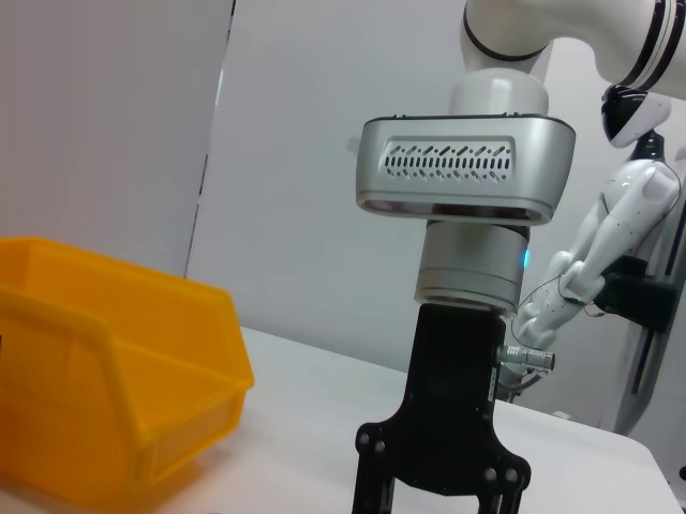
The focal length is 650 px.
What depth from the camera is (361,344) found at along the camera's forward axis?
0.86 m

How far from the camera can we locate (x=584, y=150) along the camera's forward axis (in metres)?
2.34

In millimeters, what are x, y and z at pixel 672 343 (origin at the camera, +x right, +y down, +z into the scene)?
(958, 239, 1879)

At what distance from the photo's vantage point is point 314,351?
81.2 cm

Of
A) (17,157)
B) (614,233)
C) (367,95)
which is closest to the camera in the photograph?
(17,157)

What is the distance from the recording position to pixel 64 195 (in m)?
0.62

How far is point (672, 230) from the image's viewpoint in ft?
6.21

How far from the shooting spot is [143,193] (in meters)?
0.75

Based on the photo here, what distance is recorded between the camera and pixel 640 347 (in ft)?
6.47

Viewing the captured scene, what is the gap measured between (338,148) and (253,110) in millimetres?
123

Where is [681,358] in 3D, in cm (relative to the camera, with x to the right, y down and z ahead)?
(98.0, 28.1, 187.4)

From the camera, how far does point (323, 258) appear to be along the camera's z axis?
86.0 cm

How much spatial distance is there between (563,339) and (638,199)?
79.5 centimetres

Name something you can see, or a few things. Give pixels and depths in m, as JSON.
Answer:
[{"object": "yellow bin", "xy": [108, 365], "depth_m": 0.362}]

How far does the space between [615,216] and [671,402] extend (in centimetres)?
56.7

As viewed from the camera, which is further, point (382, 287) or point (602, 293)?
point (602, 293)

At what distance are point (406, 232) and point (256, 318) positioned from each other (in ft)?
0.77
